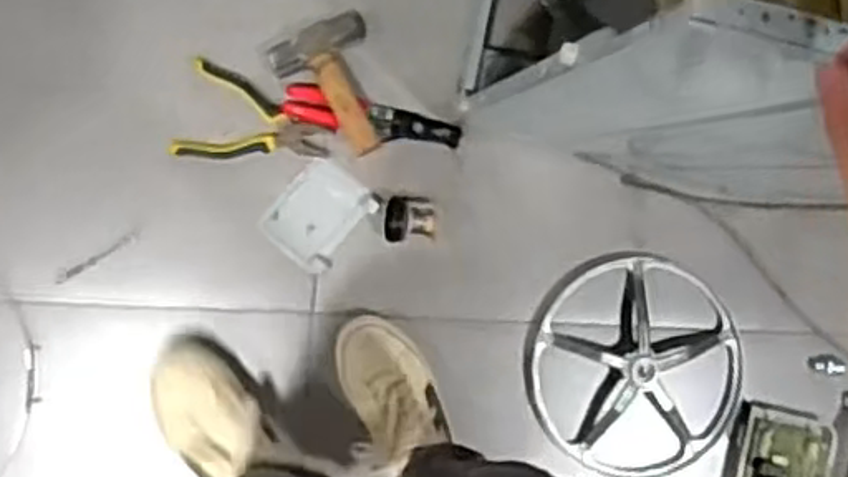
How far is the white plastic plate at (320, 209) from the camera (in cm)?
123.8
